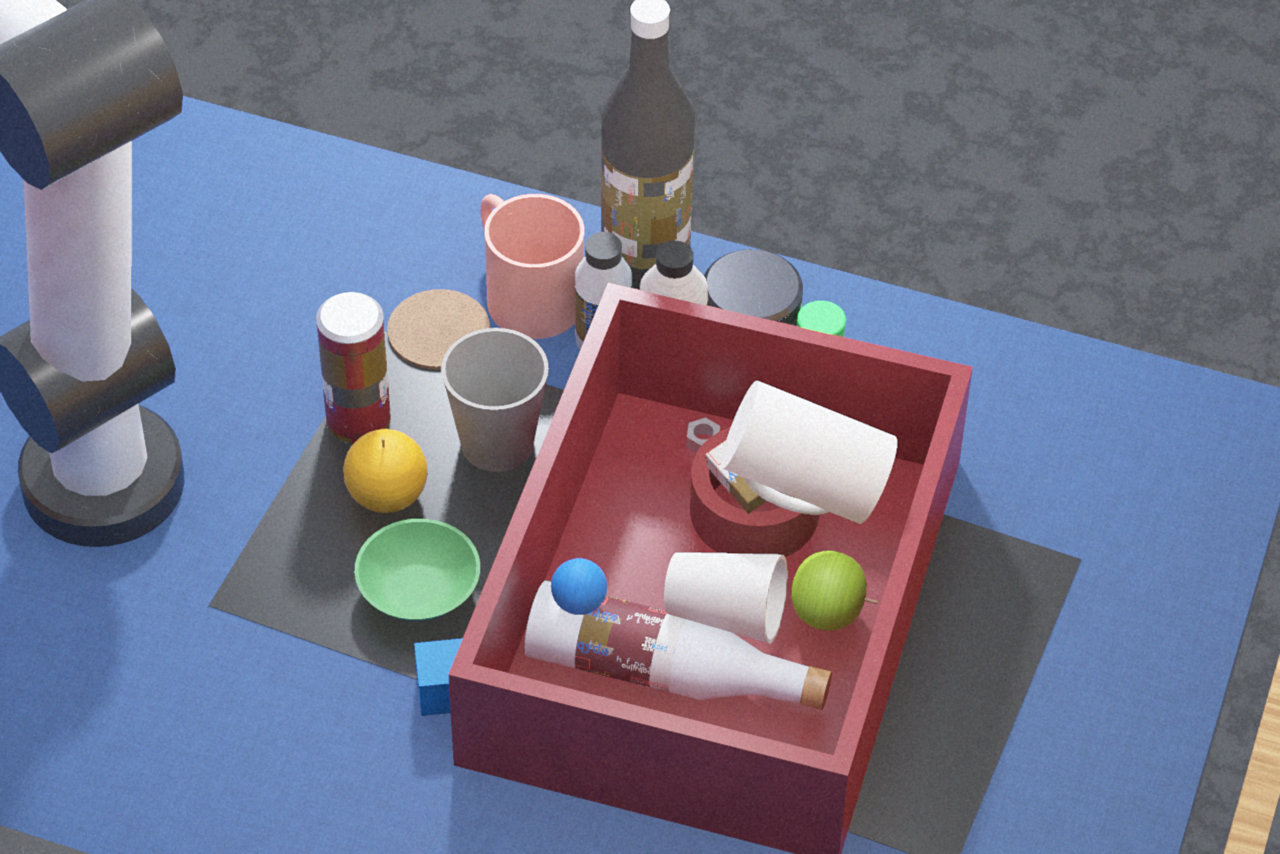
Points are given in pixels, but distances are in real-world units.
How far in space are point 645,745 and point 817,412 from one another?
0.962 ft

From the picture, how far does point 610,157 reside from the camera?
2.659 m

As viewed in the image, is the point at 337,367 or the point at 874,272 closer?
the point at 337,367

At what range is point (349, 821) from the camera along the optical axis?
2439 millimetres

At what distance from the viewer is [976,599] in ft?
8.449

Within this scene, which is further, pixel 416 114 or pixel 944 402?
pixel 416 114

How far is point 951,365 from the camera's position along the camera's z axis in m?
2.572

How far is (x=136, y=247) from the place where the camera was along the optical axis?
9.198 ft

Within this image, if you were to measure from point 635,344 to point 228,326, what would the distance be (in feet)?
1.170

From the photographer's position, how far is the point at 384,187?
9.356ft

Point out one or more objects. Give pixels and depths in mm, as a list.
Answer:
- ball (579,586): 2454 mm
- can (755,285): 2737 mm

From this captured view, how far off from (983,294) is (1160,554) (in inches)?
52.10

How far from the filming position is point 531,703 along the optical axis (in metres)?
2.376

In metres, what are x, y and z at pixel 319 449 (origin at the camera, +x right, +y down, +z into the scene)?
(-0.261, 0.018, 2.664)

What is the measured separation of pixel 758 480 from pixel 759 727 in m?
0.189

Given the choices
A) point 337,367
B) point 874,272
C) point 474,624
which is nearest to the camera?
point 474,624

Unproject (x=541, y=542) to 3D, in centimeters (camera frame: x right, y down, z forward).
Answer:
(-7.6, 8.9, 253.2)

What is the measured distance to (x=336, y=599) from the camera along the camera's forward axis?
8.425 feet
